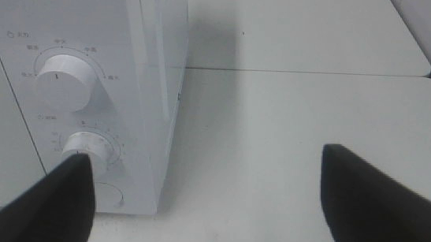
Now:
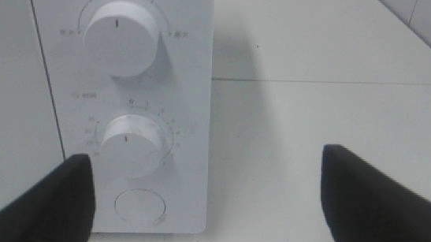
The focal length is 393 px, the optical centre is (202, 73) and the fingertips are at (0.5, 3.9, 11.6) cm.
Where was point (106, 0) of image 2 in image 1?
[52, 54]
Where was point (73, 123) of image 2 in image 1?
[42, 135]
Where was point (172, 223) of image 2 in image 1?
[129, 207]
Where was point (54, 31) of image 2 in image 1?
[17, 73]
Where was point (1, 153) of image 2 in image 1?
out of view
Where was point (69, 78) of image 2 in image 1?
[34, 105]
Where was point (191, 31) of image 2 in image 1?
[121, 75]
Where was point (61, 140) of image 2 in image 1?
[35, 147]
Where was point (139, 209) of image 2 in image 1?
[102, 196]
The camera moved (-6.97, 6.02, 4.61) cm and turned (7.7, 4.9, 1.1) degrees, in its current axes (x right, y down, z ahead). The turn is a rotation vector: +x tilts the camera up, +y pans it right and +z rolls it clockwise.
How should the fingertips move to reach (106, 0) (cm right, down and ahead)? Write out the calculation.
Match in image 1: (52, 54)
Lens distortion: small
Without the rotation = (52, 54) rotated by (-7.7, -4.9, -1.1) degrees = (12, 111)
Shift in y = 111 - 0 = 111 px
Pixels from centre = 111 - 73 = 38 px
Depth = (focal length * move down - pixels from centre * move ahead) / shift = (393 * 6.02 - 38 * 4.61) / 111 = (2365.86 - 175.18) / 111 = 2190.68 / 111 = 19.7 cm
Right of the camera = (x - centre x) * depth / focal length = (106 - 202) * 19.7 / 393 = -4.8 cm
Down from the camera = (y - centre y) * depth / focal length = (0 - 73) * 19.7 / 393 = -3.7 cm
From the fingertips = (right, down, depth) - fingertips = (-4.8, -3.7, 19.7) - (0.5, 3.9, 11.6) = (-5.3, -7.6, 8.1) cm
Between the fingers? no
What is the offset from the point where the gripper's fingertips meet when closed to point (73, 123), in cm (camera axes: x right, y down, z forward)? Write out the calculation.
Match in image 1: (42, 135)
Lens distortion: small
Without the rotation = (42, 135) rotated by (-7.7, -4.9, -1.1) degrees = (-3, 198)
Shift in x = -3 - 73 = -76 px
Pixels from centre = -3 - 202 = -205 px
Depth = (focal length * move right - pixels from centre * move ahead) / shift = (393 * (-6.97) - (-205) * 4.61) / (-76) = (-2739.21 - (-945.05)) / (-76) = -1794.16 / (-76) = 23.6 cm
Right of the camera = (x - centre x) * depth / focal length = (73 - 202) * 23.6 / 393 = -7.7 cm
Down from the camera = (y - centre y) * depth / focal length = (123 - 73) * 23.6 / 393 = 3.0 cm
From the fingertips = (right, down, depth) - fingertips = (-7.7, 3.0, 23.6) - (0.5, 3.9, 11.6) = (-8.2, -0.9, 12.0) cm
Between the fingers? no
